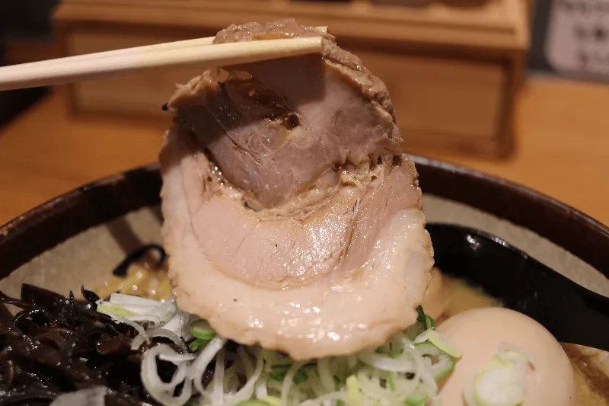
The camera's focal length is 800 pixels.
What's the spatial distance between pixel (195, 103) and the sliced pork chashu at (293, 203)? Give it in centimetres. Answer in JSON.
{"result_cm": 4.3}
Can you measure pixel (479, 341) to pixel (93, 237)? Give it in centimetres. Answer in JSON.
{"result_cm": 14.1}
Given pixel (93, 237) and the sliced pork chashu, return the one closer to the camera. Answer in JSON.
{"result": "sliced pork chashu"}
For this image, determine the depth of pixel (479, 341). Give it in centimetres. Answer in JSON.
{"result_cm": 24.1}
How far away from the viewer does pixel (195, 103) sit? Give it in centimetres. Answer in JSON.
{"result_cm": 24.3}
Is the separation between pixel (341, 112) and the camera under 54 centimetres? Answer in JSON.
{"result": true}
